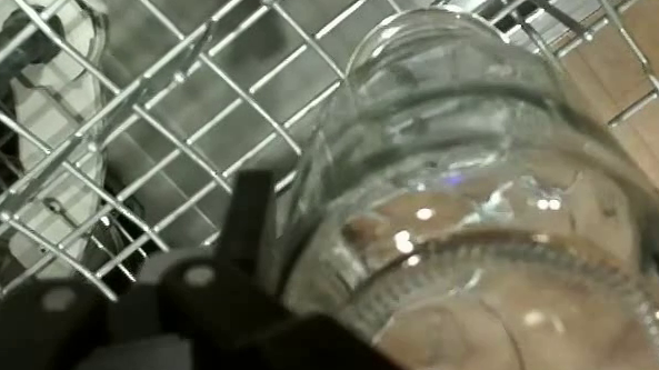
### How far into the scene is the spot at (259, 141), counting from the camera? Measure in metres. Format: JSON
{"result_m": 0.403}

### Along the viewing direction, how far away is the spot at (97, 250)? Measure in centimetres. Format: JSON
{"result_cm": 44.7}

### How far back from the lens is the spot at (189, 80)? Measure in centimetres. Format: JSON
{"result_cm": 38.5}

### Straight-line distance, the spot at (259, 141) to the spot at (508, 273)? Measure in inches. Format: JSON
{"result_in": 10.5}

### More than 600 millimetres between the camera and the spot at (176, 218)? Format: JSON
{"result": false}

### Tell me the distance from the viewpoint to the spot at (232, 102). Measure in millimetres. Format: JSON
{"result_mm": 389}

